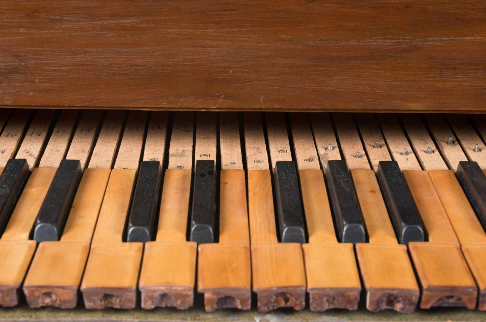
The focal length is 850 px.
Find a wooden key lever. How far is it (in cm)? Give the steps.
Location: (380, 230)
Opposite edges: (348, 113), (396, 310)
Span in pixels = √((396 - 348)² + (310 - 113)²) = 203 px
Real span ≈ 9.2 cm
Depth = focal length × real span / span in pixels = 850 × 9.2 / 203 = 38.5 cm
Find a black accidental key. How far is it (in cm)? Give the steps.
Location: (203, 203)
Opposite edges: (201, 242), (205, 160)
Span in pixels = √((205 - 201)² + (242 - 160)²) = 82 px
Real span ≈ 3.9 cm
Depth = focal length × real span / span in pixels = 850 × 3.9 / 82 = 40.4 cm
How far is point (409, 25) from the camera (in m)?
0.402
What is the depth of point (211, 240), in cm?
38.2
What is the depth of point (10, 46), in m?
0.407
